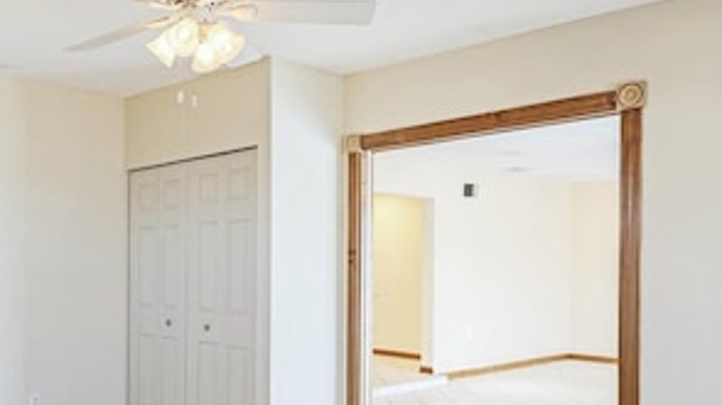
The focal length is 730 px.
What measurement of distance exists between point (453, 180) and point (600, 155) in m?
1.51

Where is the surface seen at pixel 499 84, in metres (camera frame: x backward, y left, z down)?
(-3.98, -0.67, -0.59)

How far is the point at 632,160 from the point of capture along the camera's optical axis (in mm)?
3527

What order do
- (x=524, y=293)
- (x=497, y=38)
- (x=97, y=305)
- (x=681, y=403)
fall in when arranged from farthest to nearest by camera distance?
(x=524, y=293)
(x=97, y=305)
(x=497, y=38)
(x=681, y=403)

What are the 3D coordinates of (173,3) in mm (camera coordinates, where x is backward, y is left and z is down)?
(-2532, 659, -684)

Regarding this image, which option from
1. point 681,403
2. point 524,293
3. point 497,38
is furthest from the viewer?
point 524,293

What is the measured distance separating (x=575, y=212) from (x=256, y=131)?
270 inches

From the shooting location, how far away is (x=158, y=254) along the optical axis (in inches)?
193

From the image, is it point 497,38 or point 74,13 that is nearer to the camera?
point 74,13

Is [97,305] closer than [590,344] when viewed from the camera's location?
Yes

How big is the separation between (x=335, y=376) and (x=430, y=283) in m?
3.91

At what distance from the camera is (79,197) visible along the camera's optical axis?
191 inches

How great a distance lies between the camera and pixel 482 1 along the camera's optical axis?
3.44 meters

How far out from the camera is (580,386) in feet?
26.2

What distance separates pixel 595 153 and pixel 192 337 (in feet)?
15.4

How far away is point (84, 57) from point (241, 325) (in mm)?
1797

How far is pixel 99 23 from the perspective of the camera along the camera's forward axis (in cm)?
349

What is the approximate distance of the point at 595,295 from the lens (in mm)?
9935

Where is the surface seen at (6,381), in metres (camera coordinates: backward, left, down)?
(-4.34, 2.28, 1.14)

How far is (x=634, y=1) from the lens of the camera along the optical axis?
349cm

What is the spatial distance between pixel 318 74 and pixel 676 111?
192cm

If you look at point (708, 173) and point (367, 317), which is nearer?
point (708, 173)

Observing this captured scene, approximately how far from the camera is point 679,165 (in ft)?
11.2
